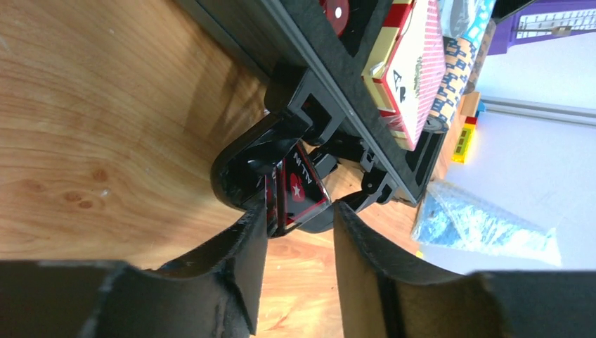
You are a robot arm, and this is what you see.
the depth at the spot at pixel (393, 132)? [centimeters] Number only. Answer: 18.5
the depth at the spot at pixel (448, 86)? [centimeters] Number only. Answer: 22.9
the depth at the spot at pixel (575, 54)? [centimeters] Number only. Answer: 52.0
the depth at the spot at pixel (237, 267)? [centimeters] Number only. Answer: 7.6
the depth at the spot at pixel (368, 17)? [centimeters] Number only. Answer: 13.1
